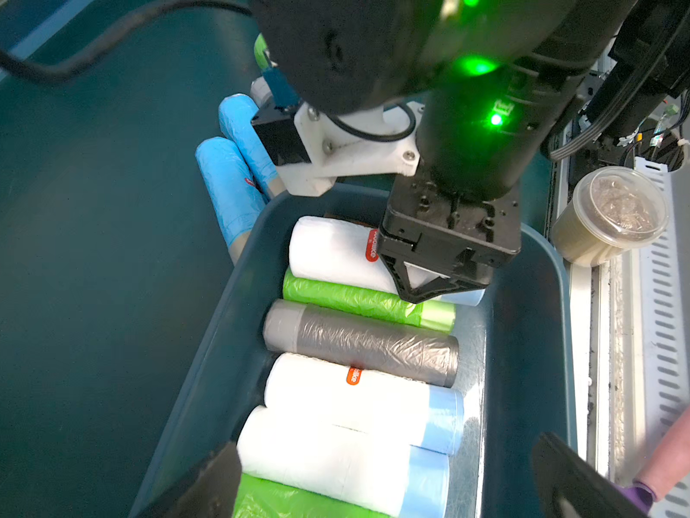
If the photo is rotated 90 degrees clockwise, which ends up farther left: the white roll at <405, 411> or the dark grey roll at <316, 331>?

The white roll.

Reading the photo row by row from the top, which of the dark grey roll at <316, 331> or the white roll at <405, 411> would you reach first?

The dark grey roll.

